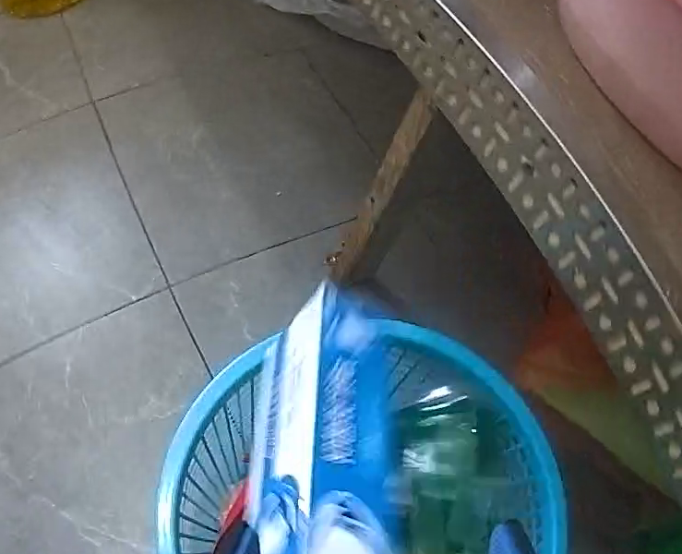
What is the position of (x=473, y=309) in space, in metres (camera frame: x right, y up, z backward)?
(0.147, -0.034, -0.621)

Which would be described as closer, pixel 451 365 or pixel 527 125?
pixel 527 125

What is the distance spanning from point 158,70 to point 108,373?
0.415 meters

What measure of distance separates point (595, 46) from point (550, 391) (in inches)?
12.03

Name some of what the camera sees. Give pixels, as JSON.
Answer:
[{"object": "blue basket", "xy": [184, 463]}]

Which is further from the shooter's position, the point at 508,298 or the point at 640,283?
the point at 508,298

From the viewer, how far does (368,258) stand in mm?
549

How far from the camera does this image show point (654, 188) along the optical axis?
255 millimetres

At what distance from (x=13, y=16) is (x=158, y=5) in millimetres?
229

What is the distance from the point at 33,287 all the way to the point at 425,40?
0.444 metres

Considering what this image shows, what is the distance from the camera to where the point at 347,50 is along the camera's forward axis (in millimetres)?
791

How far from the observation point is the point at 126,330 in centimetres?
52.9

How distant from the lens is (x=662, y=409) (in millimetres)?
237

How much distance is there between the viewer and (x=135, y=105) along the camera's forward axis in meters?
0.662

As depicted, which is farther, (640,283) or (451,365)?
(451,365)

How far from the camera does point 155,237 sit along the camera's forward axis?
0.583 m

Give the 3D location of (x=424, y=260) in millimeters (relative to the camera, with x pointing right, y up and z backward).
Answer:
(93, 19, -635)

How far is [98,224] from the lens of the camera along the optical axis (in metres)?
0.576
